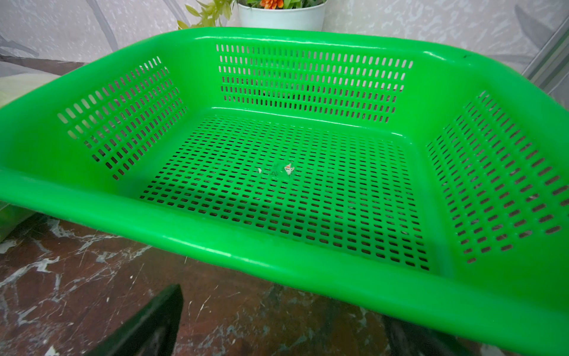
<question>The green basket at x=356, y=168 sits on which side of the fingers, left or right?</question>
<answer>Right</answer>
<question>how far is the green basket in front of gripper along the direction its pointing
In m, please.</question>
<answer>About 0.151 meters</answer>
